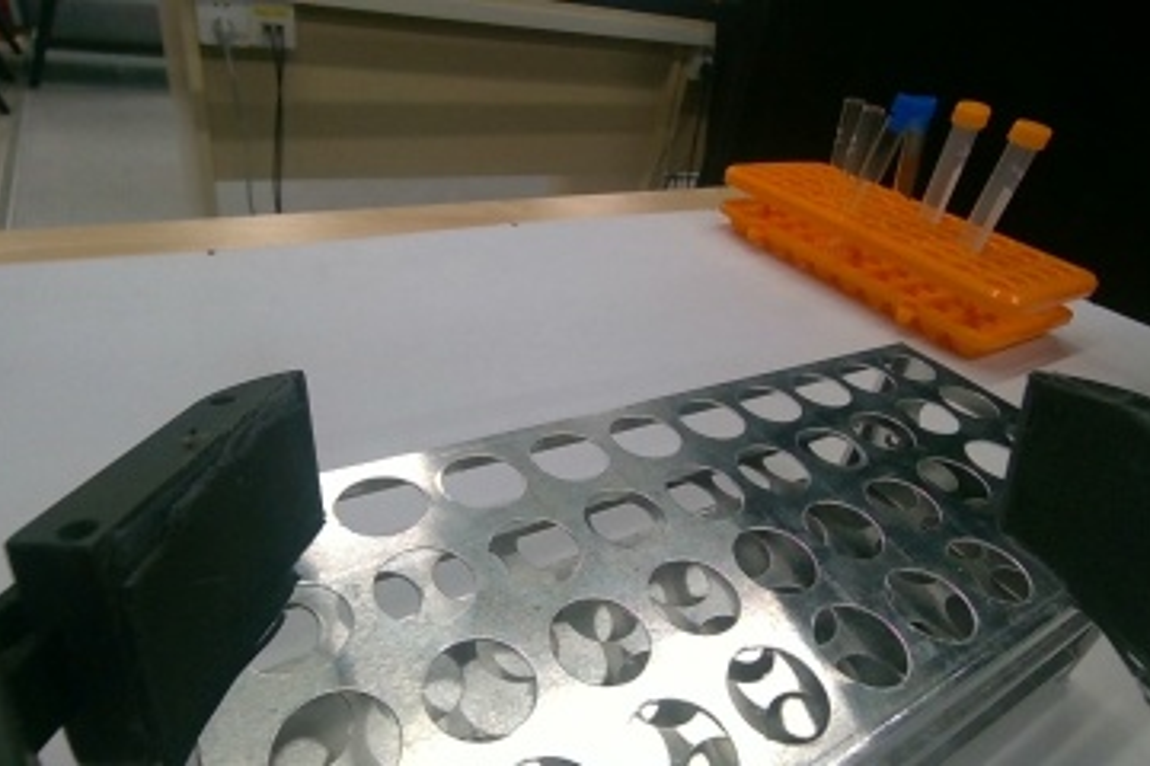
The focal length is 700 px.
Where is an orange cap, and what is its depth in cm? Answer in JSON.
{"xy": [1030, 135], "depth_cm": 41.8}
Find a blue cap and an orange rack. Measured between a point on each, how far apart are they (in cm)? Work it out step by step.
Blue cap: at (912, 106), depth ~ 43.4 cm
Orange rack: at (982, 298), depth ~ 40.3 cm
Offset in the image plane ~ 12.7 cm
Depth offset = 43.4 - 40.3 = 3.1 cm
Total distance = sqrt(offset in the image plane**2 + depth offset**2) = sqrt(12.7**2 + 3.1**2) = 13.1 cm
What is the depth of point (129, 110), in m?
2.894
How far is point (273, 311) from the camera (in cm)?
34.8
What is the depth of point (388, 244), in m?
0.441
